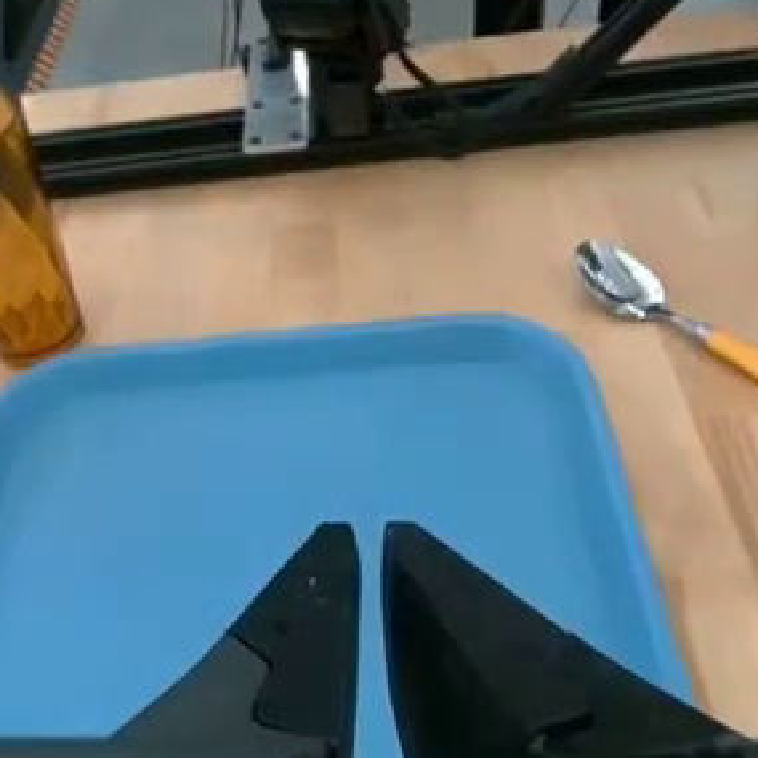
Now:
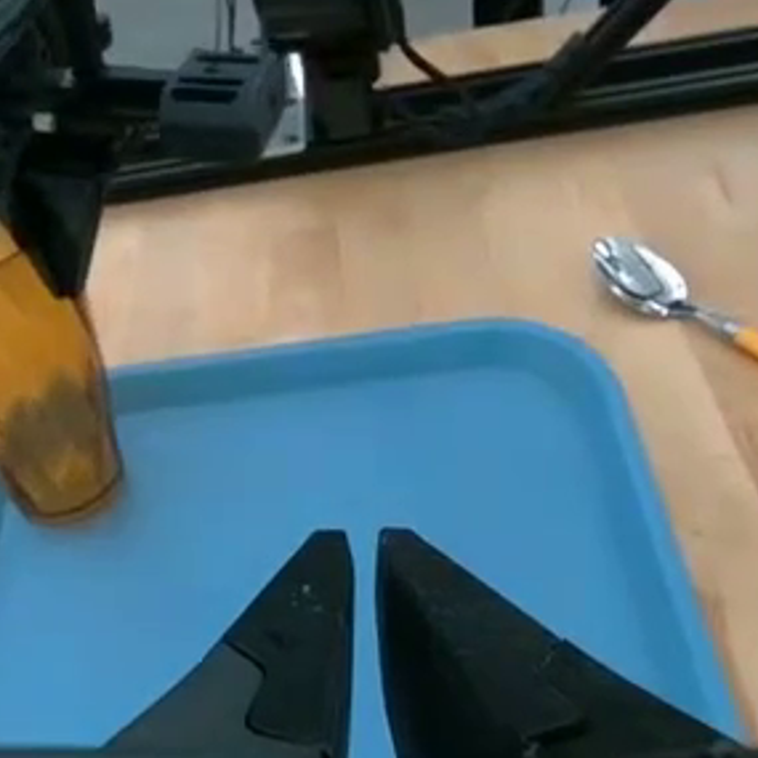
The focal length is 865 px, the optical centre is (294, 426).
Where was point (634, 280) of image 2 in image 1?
[613, 283]
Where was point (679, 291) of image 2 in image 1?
[656, 295]
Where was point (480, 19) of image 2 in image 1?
[480, 29]
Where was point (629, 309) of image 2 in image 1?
[607, 311]
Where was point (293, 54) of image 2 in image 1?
[298, 52]
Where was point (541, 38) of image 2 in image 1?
[537, 50]
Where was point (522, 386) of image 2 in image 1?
[505, 379]
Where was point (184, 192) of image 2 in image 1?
[189, 183]
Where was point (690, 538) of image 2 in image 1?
[654, 525]
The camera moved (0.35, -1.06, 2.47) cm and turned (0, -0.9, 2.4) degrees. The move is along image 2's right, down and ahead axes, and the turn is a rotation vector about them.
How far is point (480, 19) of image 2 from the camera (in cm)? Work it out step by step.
In image 1: (480, 29)
Lens distortion: small
Without the rotation = (480, 29) rotated by (0, 0.9, -2.4) degrees = (477, 20)
Parallax in x = 477 − 480 = -3 px, too small to triangulate
Depth by eye ≈ 81.2 cm
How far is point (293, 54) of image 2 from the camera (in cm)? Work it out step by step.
In image 1: (298, 52)
Lens distortion: small
Without the rotation = (298, 52) rotated by (0, 0.9, -2.4) degrees = (296, 52)
Parallax in x = 296 − 293 = 3 px, too small to triangulate
Depth by eye ≈ 61.5 cm
